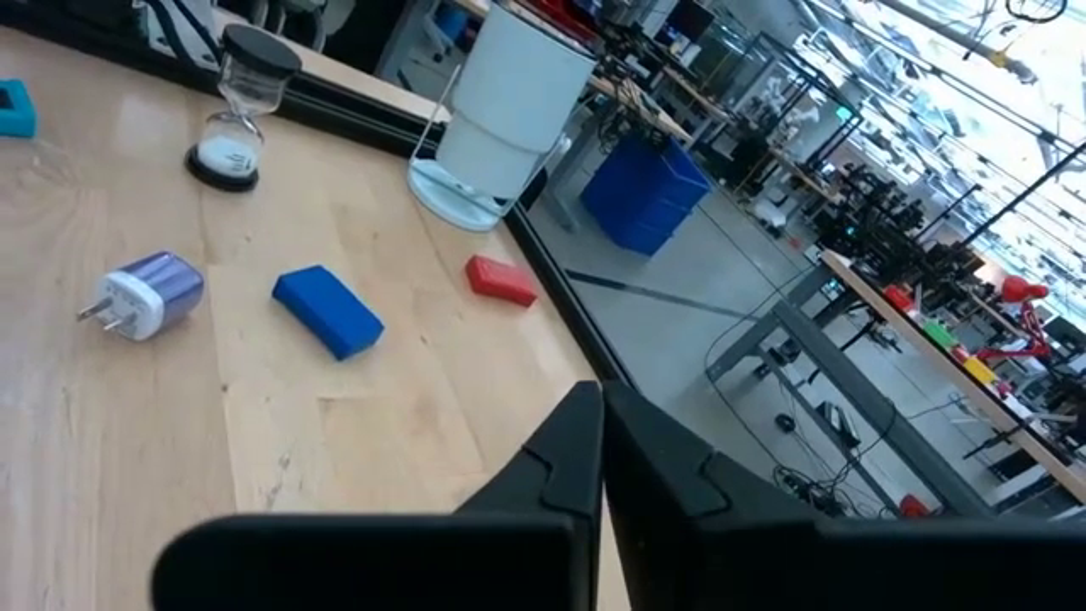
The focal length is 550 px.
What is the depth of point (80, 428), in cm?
22.5
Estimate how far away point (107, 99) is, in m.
0.375
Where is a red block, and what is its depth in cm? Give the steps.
Location: (499, 280)
Edges: (466, 270), (536, 292)
Size in the image = sqrt((536 - 466)^2 + (292 - 270)^2) = 73 px
Actual size ≈ 6.6 cm
Depth = focal length * actual size / size in the image = 550 * 6.6 / 73 = 49.7 cm
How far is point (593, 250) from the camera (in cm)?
300.0
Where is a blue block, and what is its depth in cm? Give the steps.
Location: (311, 291)
Edges: (290, 273), (367, 347)
Size in the image = sqrt((367 - 290)^2 + (347 - 273)^2) = 107 px
Actual size ≈ 6.6 cm
Depth = focal length * actual size / size in the image = 550 * 6.6 / 107 = 33.9 cm
